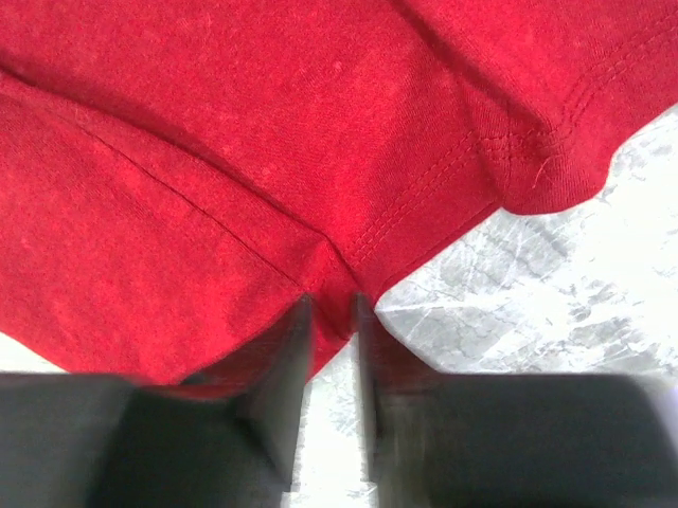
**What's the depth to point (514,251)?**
15.8 centimetres.

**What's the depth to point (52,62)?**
12.5 centimetres.

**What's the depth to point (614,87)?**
12.5 centimetres.

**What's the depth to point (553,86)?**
11.8 centimetres.

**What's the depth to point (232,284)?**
15.9 centimetres.

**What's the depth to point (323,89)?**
13.0 centimetres.

